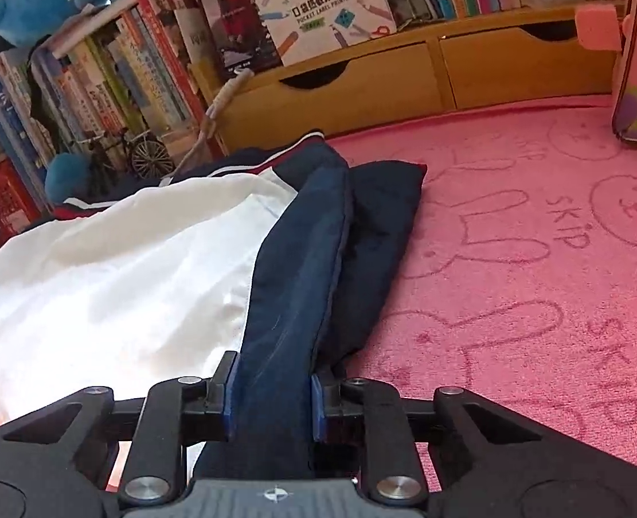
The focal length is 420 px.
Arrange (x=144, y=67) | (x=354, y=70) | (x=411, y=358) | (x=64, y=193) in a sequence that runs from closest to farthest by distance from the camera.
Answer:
(x=411, y=358)
(x=354, y=70)
(x=144, y=67)
(x=64, y=193)

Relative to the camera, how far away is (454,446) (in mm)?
74

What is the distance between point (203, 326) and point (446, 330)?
11.2 centimetres

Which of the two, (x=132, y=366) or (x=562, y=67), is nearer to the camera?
(x=132, y=366)

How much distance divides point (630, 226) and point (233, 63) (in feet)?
1.349

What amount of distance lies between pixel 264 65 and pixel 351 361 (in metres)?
0.352

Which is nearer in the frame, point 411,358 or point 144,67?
point 411,358

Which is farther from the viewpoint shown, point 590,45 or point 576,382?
point 590,45

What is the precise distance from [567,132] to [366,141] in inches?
7.32

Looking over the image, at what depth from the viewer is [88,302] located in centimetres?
23.4

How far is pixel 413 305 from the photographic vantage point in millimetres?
212

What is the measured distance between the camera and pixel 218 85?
1.486 feet

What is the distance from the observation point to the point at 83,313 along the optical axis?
228 millimetres

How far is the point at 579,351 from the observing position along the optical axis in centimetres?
15.4

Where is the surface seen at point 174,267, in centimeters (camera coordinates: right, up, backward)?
(-8.1, -0.5, -23.9)

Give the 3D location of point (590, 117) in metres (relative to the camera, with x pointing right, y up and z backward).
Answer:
(0.232, 0.118, -0.302)

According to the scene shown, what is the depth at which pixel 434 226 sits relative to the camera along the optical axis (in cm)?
26.0

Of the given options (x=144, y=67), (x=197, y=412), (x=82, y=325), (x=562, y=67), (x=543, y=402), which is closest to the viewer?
(x=197, y=412)

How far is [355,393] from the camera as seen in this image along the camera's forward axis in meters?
0.097

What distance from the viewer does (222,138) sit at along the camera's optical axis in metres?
0.460

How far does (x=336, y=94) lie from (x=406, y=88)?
0.069 meters

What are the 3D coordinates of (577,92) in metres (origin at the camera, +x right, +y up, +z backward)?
(0.242, 0.151, -0.330)
